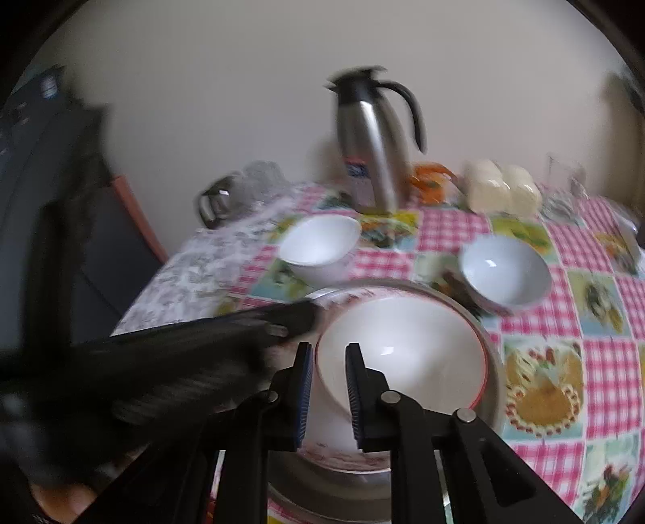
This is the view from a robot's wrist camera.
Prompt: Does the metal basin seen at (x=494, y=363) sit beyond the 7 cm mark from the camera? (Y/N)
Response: Y.

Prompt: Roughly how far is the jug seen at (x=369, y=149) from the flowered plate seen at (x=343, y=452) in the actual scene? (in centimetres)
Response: Approx. 41.6 cm.

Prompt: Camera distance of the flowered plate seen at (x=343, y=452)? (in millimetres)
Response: Approx. 157 mm.

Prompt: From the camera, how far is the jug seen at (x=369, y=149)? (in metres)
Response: Approx. 0.369 m.

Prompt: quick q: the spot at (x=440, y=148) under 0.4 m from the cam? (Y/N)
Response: N.

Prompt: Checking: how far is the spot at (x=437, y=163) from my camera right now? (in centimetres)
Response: Approx. 50.4 cm.

